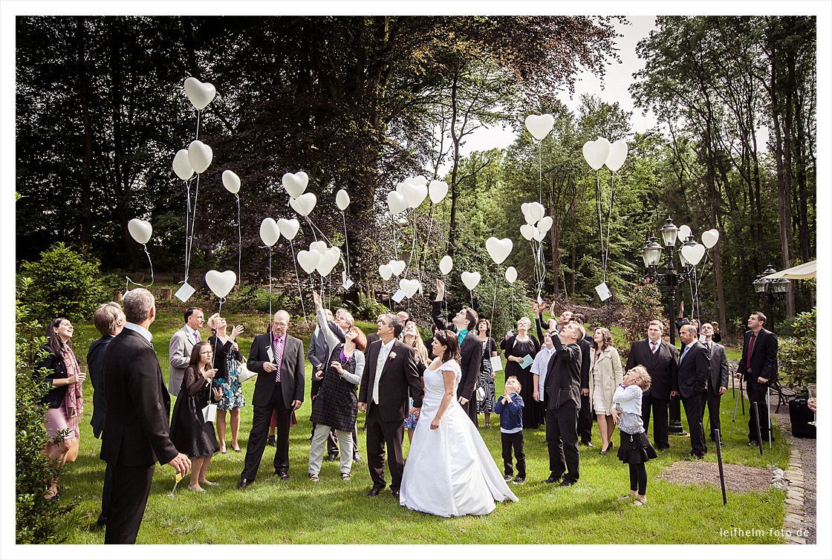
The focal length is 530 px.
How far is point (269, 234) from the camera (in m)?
6.32
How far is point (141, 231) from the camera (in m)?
5.62
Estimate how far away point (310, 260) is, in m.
6.53
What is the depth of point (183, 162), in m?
5.48
